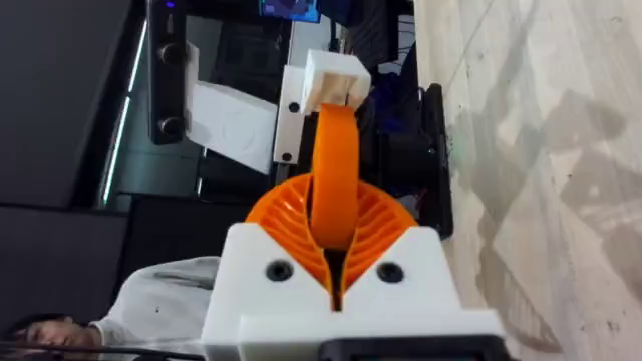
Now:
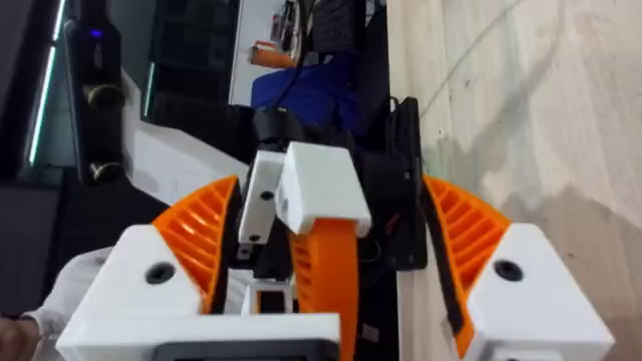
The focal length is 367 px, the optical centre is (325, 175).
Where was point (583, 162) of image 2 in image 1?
[575, 91]
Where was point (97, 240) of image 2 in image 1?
[159, 260]
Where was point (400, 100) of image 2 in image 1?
[426, 88]
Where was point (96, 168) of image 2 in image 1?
[162, 122]
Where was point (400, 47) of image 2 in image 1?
[425, 44]
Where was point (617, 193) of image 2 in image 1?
[603, 107]
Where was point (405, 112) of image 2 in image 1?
[430, 98]
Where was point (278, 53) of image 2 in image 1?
hidden
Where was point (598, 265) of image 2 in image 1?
[592, 175]
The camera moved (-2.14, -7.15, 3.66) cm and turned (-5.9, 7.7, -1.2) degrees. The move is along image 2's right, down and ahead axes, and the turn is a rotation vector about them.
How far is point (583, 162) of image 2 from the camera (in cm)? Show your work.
In image 1: (575, 91)
Lens distortion: small
Without the rotation = (575, 91) rotated by (5.9, -7.7, 1.2) degrees = (516, 63)
Parallax in y = 63 - 162 = -99 px
Pixels from centre = 63 - 175 = -112 px
Depth = (focal length * move down - pixels from centre * move ahead) / parallax = (367 * (-7.15) - (-112) * 3.66) / (-99) = (-2624.05 - (-409.92)) / (-99) = -2214.13 / (-99) = 22.4 cm
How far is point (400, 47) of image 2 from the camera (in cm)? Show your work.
In image 1: (425, 44)
Lens distortion: small
Without the rotation = (425, 44) rotated by (5.9, -7.7, 1.2) degrees = (380, 6)
Parallax in y = 6 - 47 = -41 px
Pixels from centre = 6 - 175 = -169 px
Depth = (focal length * move down - pixels from centre * move ahead) / parallax = (367 * (-7.15) - (-169) * 3.66) / (-41) = (-2624.05 - (-618.54)) / (-41) = -2005.51 / (-41) = 48.9 cm
